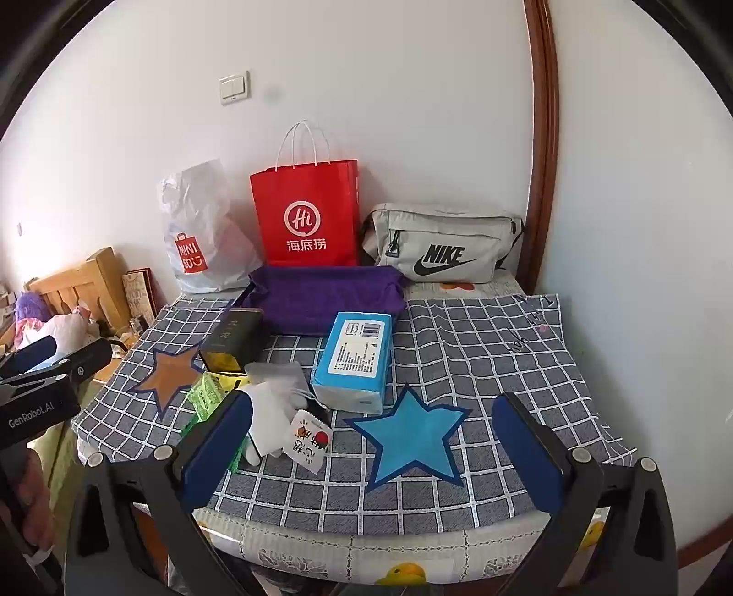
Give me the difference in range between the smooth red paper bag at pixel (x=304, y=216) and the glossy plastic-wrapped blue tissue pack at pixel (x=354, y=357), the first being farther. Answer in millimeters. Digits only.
215
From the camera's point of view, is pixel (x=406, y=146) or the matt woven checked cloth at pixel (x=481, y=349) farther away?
pixel (x=406, y=146)
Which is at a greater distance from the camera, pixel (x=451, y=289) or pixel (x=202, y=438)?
pixel (x=451, y=289)
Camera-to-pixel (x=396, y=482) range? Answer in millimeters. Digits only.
284
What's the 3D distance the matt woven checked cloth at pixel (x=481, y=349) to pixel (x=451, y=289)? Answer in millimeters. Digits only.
206
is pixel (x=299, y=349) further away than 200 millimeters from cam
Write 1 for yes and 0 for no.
1
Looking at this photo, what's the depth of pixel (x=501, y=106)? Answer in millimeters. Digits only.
533
